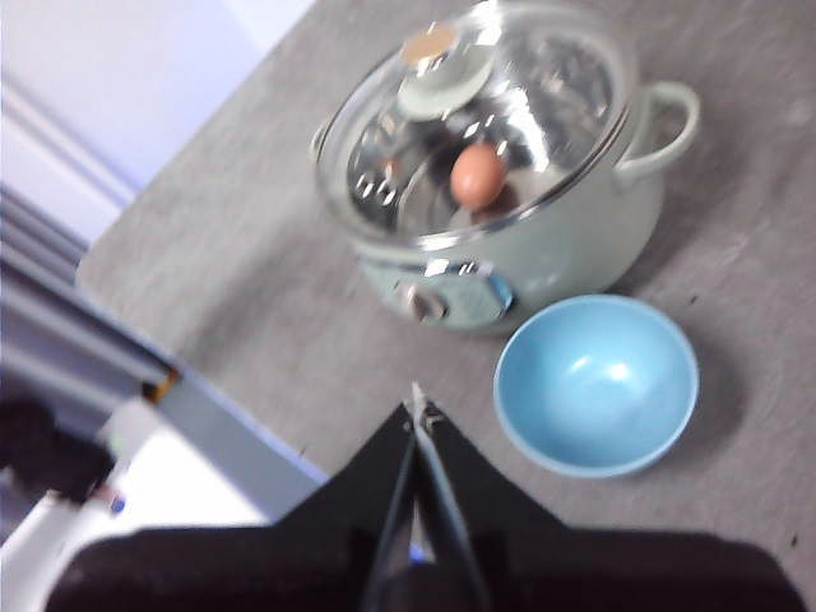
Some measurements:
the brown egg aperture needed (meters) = 0.04
